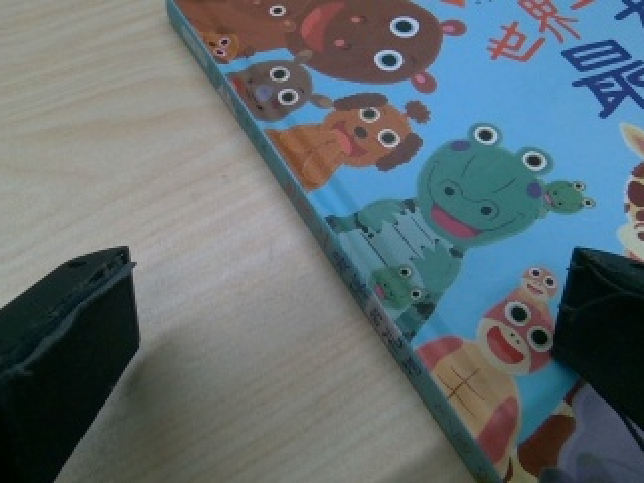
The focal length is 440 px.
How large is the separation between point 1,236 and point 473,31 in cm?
15.6

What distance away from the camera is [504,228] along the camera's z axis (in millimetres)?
114

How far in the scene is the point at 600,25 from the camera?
0.146 meters

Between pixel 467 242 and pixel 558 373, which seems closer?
pixel 558 373

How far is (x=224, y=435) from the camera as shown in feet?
0.312

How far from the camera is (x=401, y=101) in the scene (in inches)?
5.22

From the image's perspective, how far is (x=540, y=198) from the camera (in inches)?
4.64

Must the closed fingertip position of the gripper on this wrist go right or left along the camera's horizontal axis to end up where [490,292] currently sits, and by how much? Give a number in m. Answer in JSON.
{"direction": "right", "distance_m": 0.035}

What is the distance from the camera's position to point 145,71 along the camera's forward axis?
148mm

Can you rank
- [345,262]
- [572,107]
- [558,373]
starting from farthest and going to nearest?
1. [572,107]
2. [345,262]
3. [558,373]

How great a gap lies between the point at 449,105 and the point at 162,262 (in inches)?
3.72

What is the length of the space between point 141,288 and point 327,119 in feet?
0.231

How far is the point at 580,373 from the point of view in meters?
0.082

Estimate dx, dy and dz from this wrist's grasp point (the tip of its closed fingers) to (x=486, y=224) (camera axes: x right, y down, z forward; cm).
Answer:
(3.7, -1.2, 0.0)

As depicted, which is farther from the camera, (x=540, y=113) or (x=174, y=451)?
(x=540, y=113)

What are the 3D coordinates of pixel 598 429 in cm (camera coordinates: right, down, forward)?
(5.2, 3.5, 8.3)

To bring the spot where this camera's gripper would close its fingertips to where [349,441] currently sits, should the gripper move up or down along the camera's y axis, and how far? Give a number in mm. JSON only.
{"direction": "down", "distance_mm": 37}

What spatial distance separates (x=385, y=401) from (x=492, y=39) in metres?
0.119

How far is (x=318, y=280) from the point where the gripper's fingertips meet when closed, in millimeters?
7

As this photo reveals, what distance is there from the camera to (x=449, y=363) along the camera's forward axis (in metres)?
0.097

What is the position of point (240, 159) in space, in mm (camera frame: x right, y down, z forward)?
(-25, -25, 133)

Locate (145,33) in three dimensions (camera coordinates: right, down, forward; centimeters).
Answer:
(-6.5, -7.7, 15.7)

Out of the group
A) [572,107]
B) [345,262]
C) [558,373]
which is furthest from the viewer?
[572,107]

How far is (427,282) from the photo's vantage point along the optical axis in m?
0.106

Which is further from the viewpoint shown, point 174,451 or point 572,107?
point 572,107

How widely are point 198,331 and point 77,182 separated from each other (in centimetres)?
5.9
